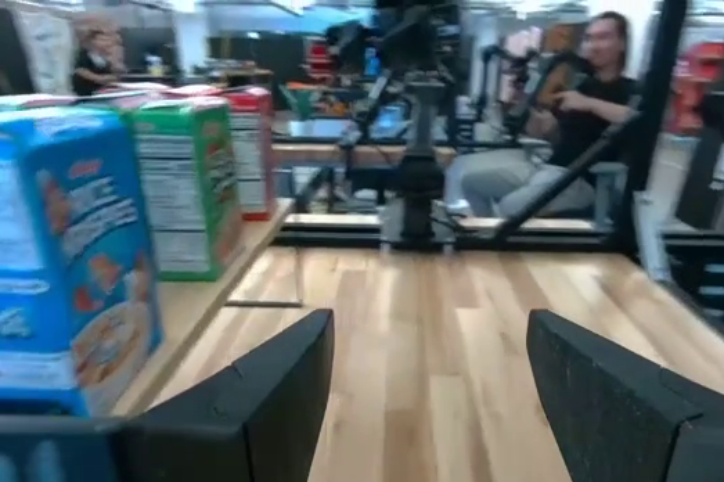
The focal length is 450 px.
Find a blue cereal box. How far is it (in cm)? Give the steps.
Position in the image: (53, 274)
Edges: (36, 110), (66, 406)
Size in pixels = √((66 − 36)² + (406 − 110)²) = 298 px
Actual size ≈ 11.9 cm
Distance = focal length × actual size / size in pixels = 450 × 11.9 / 298 = 18.0 cm
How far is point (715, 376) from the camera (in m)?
0.471
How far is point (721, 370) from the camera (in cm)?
48.1
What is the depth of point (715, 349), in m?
0.517
